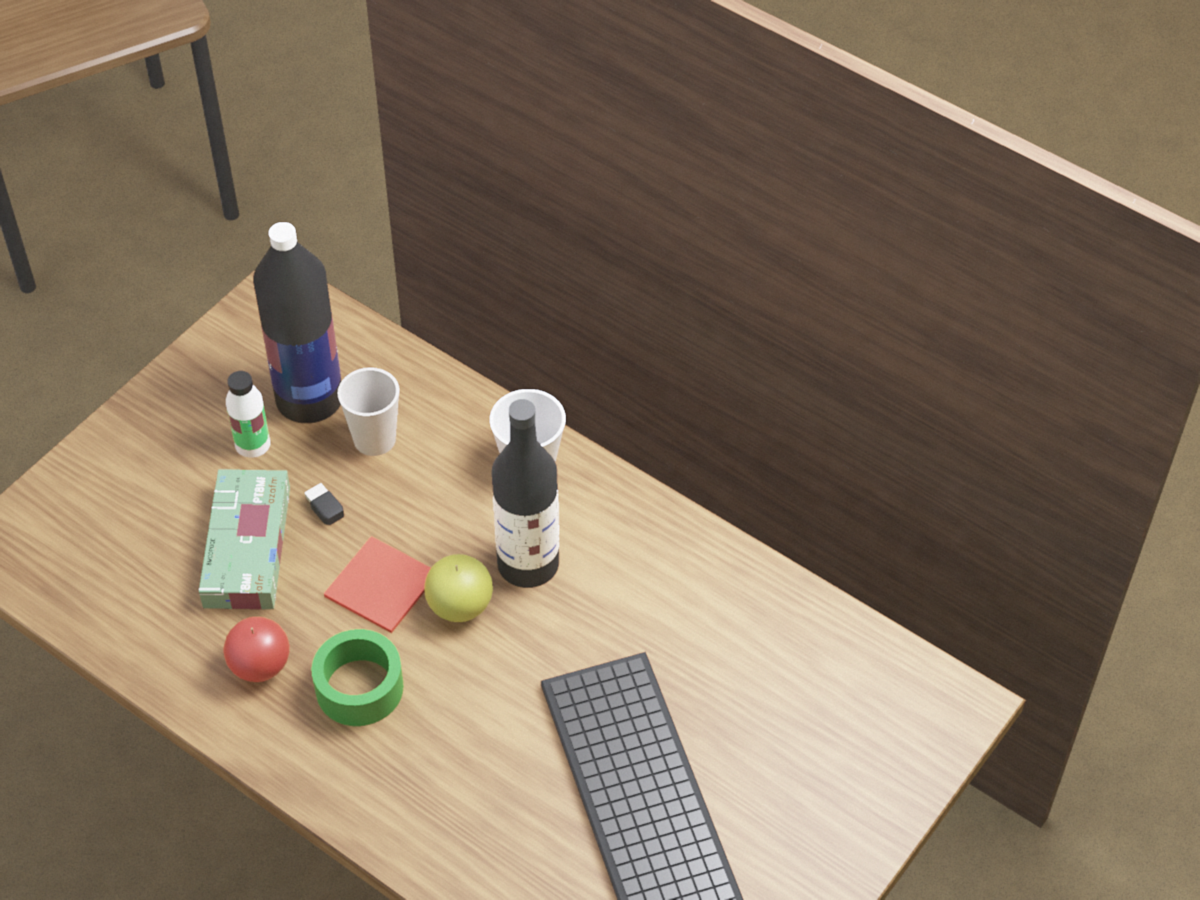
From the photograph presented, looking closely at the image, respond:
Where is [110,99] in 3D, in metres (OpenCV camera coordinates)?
(-0.919, -0.658, 4.126)

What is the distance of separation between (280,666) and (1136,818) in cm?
137.0

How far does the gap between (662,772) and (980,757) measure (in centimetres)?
36.6

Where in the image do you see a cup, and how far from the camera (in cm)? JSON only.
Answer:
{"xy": [370, 409], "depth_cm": 278.5}

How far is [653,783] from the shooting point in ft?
8.129

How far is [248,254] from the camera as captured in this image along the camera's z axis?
389.0cm

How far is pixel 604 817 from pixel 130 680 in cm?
58.6

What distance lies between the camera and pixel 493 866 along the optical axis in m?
2.434

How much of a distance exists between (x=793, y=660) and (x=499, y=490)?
1.333 feet

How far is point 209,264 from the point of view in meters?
3.876

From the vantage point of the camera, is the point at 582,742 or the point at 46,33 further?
the point at 46,33

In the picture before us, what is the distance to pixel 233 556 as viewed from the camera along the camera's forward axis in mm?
2639

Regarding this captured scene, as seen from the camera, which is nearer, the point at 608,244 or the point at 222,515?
the point at 222,515

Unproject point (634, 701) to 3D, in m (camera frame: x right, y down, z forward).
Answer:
(0.040, 0.291, 2.542)

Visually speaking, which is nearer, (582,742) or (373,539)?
(582,742)

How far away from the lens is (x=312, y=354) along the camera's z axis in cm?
270.6

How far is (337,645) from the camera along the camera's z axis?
2.552m

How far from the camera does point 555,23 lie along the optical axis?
266.9 centimetres
